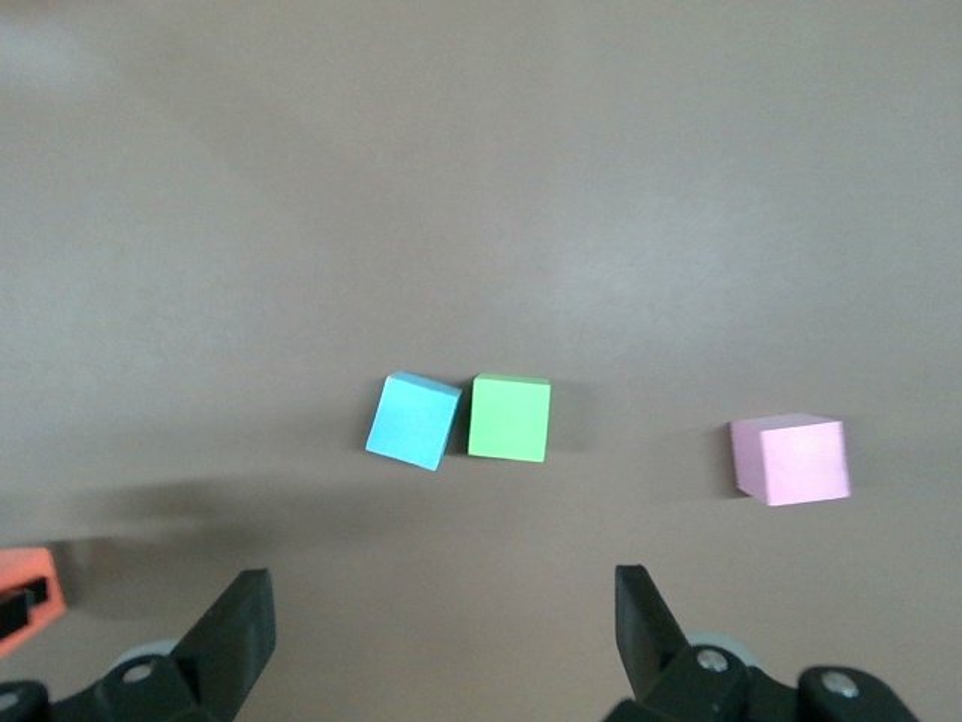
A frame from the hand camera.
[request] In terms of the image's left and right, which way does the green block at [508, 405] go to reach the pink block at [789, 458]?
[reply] Right
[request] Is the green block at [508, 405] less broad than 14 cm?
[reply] Yes
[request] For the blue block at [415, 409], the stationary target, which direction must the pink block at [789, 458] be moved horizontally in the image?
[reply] Left
